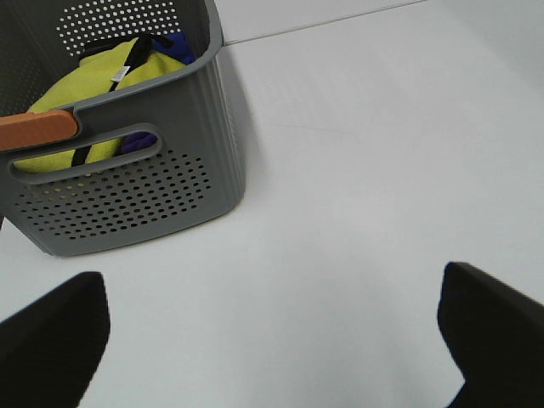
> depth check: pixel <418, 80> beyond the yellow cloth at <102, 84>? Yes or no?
Yes
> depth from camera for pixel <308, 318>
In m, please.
0.363 metres
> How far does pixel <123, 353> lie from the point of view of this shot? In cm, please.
36.3 centimetres
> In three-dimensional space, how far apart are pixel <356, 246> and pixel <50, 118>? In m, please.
0.278 metres
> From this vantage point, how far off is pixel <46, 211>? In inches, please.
14.5 inches
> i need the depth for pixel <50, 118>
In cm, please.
28.6 centimetres
